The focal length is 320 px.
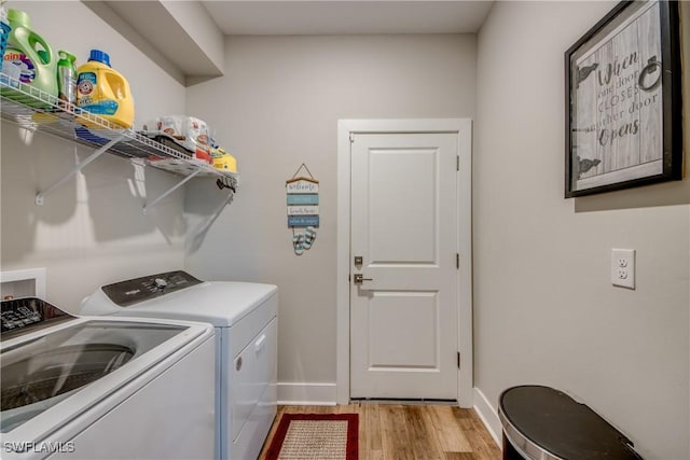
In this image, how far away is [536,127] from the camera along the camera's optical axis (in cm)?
151

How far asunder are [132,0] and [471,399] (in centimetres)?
306

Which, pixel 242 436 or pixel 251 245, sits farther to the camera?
pixel 251 245

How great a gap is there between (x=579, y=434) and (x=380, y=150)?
183cm

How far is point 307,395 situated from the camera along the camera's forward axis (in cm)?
229

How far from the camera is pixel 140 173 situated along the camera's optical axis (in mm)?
1816

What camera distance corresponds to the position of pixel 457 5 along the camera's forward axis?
1986 millimetres

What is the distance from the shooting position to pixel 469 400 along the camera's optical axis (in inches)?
88.0

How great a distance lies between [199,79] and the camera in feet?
7.61

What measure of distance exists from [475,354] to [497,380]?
1.10 feet

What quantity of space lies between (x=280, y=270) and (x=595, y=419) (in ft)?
5.98

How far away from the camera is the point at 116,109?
47.1 inches

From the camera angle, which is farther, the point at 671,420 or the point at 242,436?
the point at 242,436

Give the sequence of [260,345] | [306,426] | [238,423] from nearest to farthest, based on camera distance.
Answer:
[238,423] < [260,345] < [306,426]

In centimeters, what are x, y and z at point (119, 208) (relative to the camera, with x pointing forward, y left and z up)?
(165, 116, 11)

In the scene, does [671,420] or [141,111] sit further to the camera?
[141,111]

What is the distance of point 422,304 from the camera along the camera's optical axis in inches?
89.6

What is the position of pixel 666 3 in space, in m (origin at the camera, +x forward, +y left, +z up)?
(0.83, -0.84, 0.59)

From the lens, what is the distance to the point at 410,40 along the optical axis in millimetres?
2275

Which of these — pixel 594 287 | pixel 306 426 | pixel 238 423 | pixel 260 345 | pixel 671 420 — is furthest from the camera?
pixel 306 426

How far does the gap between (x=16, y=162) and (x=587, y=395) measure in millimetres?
2225

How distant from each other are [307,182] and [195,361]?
1.46 m

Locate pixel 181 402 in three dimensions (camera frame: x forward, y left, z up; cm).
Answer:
(99, 50, -53)
